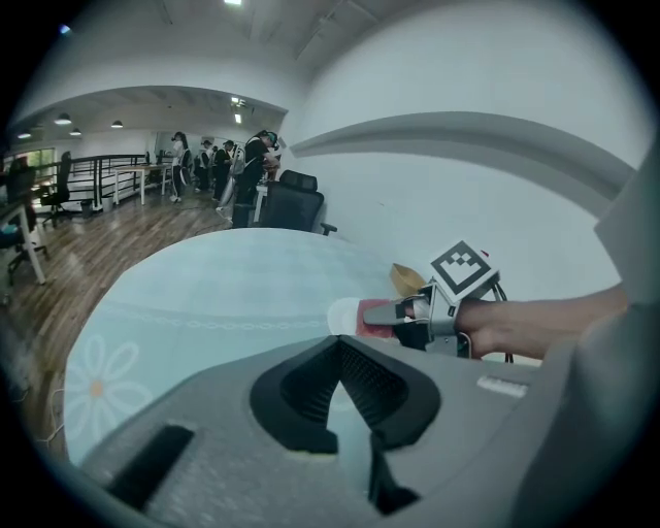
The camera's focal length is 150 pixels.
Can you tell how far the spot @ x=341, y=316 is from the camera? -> The depth of the spot @ x=341, y=316 is 29.7 cm.
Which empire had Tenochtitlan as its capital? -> The Aztec Empire
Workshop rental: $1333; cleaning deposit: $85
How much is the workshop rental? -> $1333
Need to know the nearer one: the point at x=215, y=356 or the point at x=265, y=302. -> Comparing how far the point at x=215, y=356 and the point at x=265, y=302 are from the camera, the nearer is the point at x=215, y=356.
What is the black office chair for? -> It is normally used for sitting on at a desk or table.
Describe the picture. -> A gripper is over a light blue table with a flower pattern while an arm with a second device reaches in from the right, and people stand in the background of a large white room with a wood floor.
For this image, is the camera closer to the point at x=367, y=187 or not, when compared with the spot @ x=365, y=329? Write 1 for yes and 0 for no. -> 0
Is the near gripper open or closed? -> It looks closed, with its finger tips meeting.
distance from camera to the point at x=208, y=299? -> From where the picture was taken, the point at x=208, y=299 is about 22.6 cm away.
